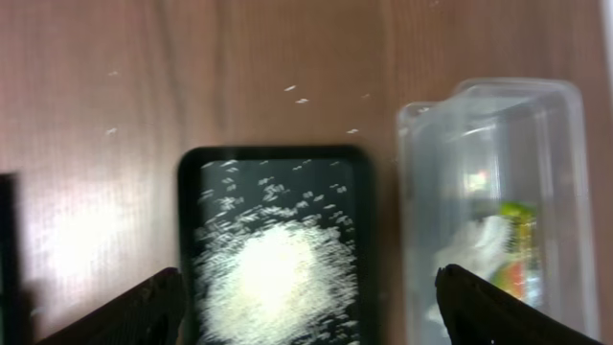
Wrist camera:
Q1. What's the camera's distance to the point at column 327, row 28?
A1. Roughly 0.354 meters

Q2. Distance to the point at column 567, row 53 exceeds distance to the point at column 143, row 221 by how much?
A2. Roughly 0.116 meters

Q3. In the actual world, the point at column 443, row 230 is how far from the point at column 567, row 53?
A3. Roughly 0.310 meters

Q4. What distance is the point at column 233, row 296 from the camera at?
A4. Roughly 0.316 meters

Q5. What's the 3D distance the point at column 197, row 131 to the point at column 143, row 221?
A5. Roughly 0.104 meters

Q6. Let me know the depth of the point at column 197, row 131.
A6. Roughly 0.320 meters

